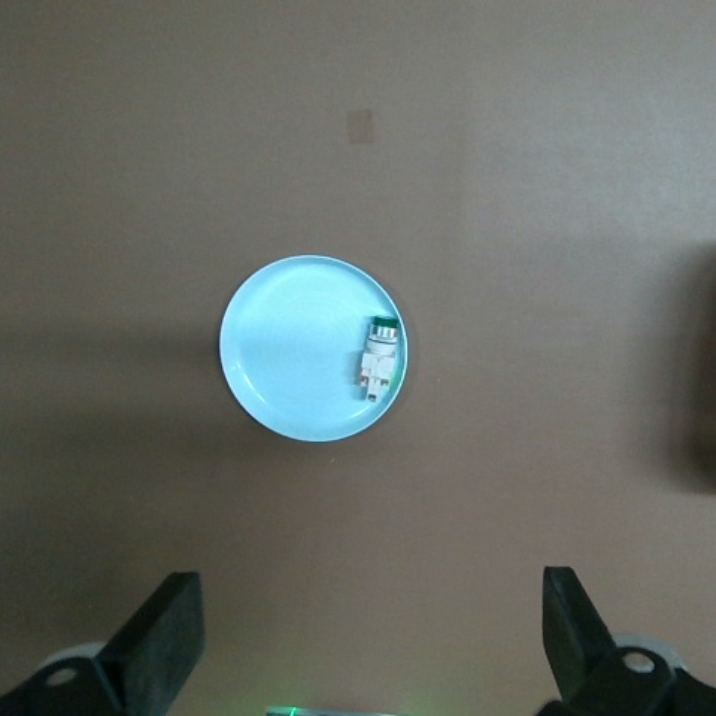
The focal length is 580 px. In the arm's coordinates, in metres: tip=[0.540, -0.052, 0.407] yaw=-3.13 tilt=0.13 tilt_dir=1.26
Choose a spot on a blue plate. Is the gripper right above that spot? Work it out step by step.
Blue plate: pixel (296, 321)
Going straight down, the gripper lands at: (418, 337)
Gap right in the image ≈ -0.122 m
Gap up in the image ≈ 0.018 m
Image right, in the arm's axes = (cos(yaw), sin(yaw)) = (cos(-3.13), sin(-3.13)) = (-1.000, -0.012)
Image up, in the arm's axes = (-sin(yaw), cos(yaw)) = (0.012, -1.000)
Move = gap right × image right + gap up × image up = -0.122 × (-1.000, -0.012) + 0.018 × (0.012, -1.000) = (0.122, -0.017) m
Target = tip + move = (0.540, -0.052) + (0.122, -0.017) = (0.662, -0.069) m
Length of the move = √(0.122² + (-0.017)²) = 0.123 m
Lined up (within 0.02 m)? 0.123 ≥ 0.02, so no
